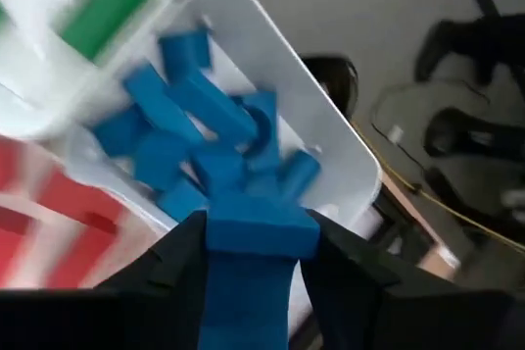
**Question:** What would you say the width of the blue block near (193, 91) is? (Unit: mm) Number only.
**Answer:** 27

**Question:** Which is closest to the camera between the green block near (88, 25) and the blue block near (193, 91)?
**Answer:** green block

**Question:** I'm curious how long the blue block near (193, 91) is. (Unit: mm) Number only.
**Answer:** 72

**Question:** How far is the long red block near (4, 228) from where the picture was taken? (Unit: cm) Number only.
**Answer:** 21

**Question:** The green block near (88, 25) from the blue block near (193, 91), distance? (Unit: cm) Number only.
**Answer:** 8

